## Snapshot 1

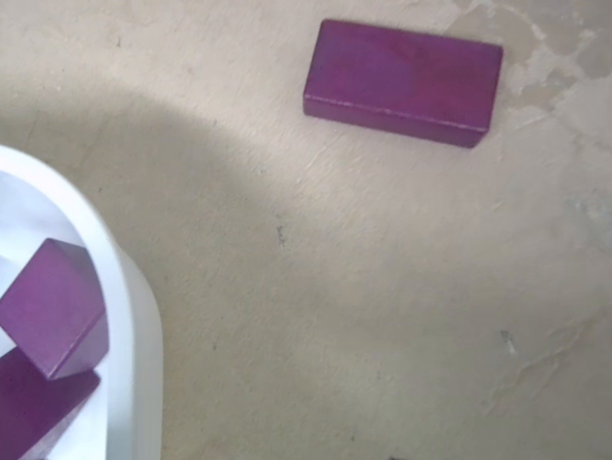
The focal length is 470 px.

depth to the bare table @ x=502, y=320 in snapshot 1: 16.7 centimeters
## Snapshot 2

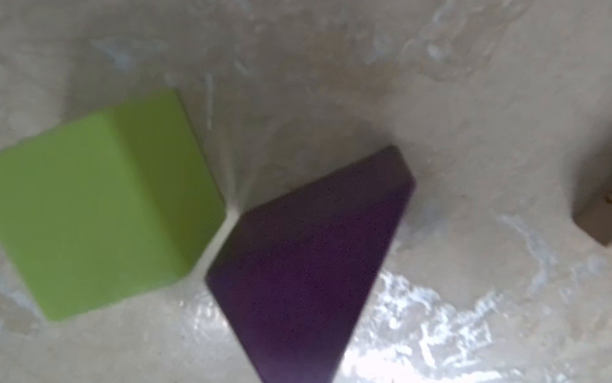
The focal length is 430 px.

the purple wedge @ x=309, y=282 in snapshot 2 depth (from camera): 7.7 centimeters
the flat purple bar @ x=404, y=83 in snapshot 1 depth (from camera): 16.5 centimeters
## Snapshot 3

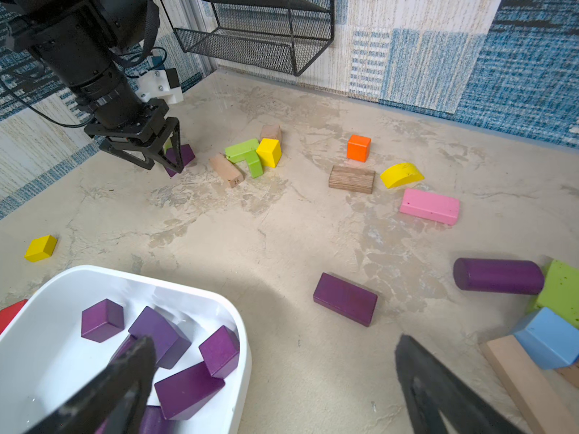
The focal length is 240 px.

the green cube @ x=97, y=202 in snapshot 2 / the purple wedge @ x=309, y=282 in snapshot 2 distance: 3.8 centimeters
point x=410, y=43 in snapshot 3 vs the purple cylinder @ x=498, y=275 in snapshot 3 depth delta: 17.0 centimeters
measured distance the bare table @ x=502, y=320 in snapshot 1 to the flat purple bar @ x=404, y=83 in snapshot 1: 7.9 centimeters
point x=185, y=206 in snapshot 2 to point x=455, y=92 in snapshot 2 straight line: 6.1 centimeters
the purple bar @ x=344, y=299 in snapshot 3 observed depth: 25.5 centimeters
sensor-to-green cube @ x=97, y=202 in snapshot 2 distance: 7.5 centimeters
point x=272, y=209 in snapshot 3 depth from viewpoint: 35.2 centimeters
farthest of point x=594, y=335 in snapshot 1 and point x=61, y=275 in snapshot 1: point x=594, y=335 in snapshot 1
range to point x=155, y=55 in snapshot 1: 18.3 centimeters
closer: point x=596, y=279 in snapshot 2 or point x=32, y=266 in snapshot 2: point x=32, y=266 in snapshot 2
